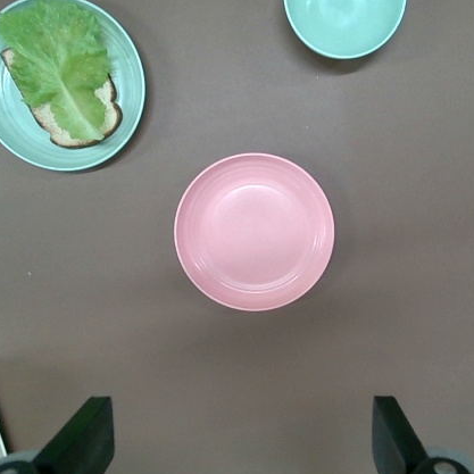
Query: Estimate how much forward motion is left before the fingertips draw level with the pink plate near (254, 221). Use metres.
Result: 0.405 m
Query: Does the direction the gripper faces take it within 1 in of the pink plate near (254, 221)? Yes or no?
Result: no
